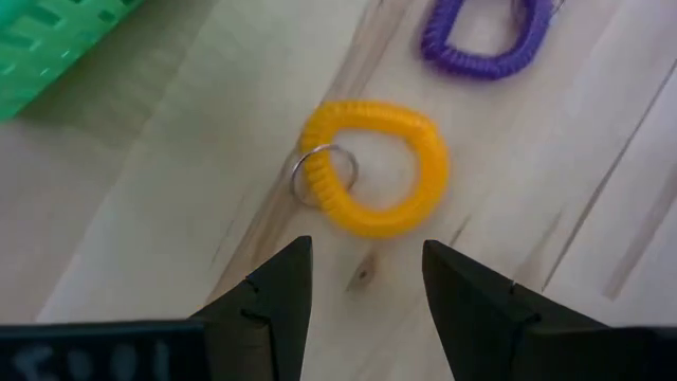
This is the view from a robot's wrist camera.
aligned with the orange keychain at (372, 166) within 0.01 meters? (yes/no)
no
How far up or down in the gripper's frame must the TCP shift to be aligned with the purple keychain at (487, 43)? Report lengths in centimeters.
up 6
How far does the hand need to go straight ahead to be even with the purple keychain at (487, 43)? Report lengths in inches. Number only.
2
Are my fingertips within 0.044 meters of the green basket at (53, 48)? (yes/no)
no
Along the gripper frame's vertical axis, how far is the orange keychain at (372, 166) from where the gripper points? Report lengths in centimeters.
up 2
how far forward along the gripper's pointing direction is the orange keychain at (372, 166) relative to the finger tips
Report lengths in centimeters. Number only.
3
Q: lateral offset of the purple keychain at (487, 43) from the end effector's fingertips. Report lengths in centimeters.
right 5
